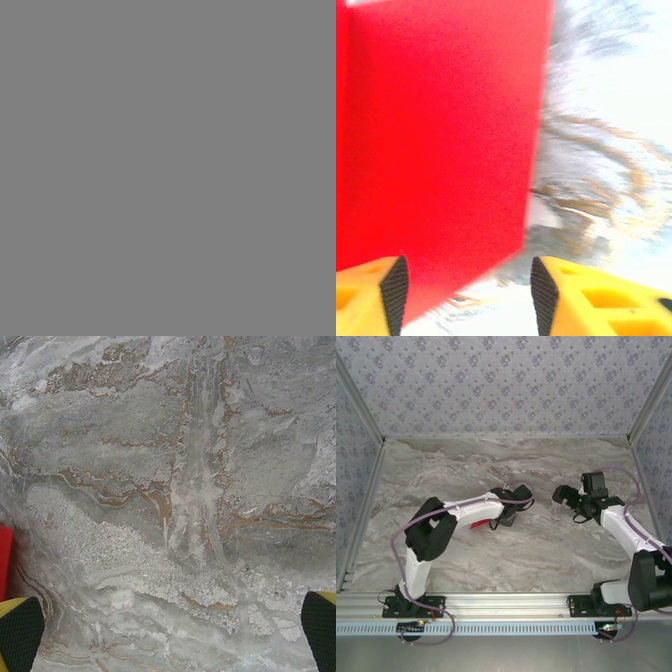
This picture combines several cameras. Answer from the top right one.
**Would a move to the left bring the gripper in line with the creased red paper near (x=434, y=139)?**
Yep

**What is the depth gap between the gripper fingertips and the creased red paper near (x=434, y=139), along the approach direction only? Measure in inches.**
Roughly 1.7 inches.

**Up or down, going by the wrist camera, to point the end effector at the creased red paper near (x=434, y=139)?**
Camera frame says up.

